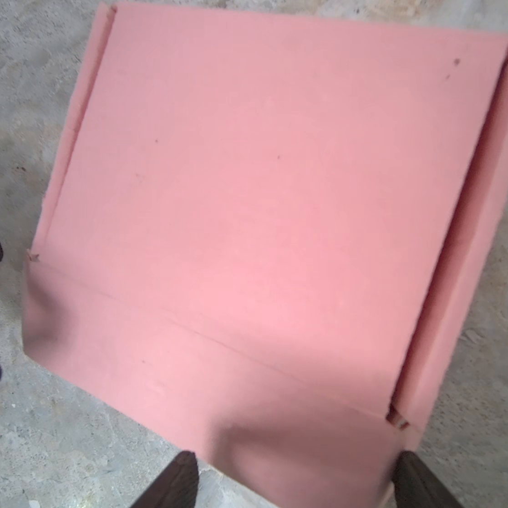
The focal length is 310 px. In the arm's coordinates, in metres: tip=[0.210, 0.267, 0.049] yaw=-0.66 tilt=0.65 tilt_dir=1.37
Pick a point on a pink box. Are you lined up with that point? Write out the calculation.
Pink box: at (286, 164)
Where the gripper would land if it went straight down: (285, 470)
Offset right in the picture: about 0.002 m
Offset up in the picture: about 0.089 m
Picture right, in the arm's axes = (cos(yaw), sin(yaw)) = (cos(-0.66), sin(-0.66)) = (0.790, -0.613)
Picture up, in the arm's axes = (-sin(yaw), cos(yaw)) = (0.613, 0.790)
Move = offset right * picture right + offset up * picture up = 0.002 * (0.790, -0.613) + 0.089 * (0.613, 0.790) = (0.056, 0.069) m
New position = tip + move = (0.210, 0.267) + (0.056, 0.069) = (0.266, 0.336) m
Distance to move = sqrt(0.056^2 + 0.069^2) = 0.089 m
Lined up (within 0.02 m)? 0.089 >= 0.02, so no
